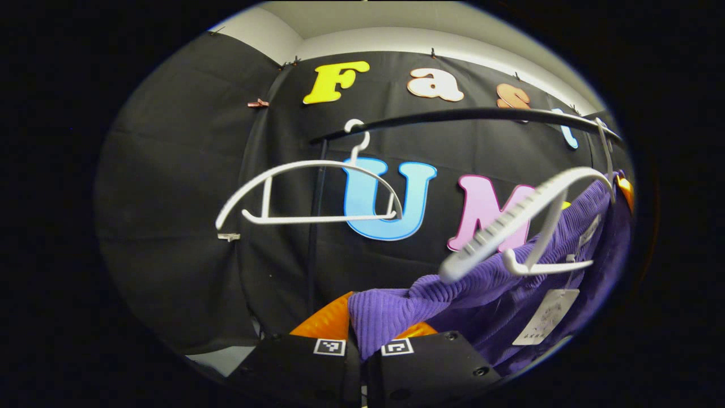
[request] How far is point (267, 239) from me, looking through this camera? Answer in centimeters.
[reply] Around 71.4 centimeters
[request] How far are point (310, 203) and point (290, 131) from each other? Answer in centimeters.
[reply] Around 38.9 centimeters
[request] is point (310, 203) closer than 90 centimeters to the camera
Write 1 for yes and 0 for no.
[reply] 1
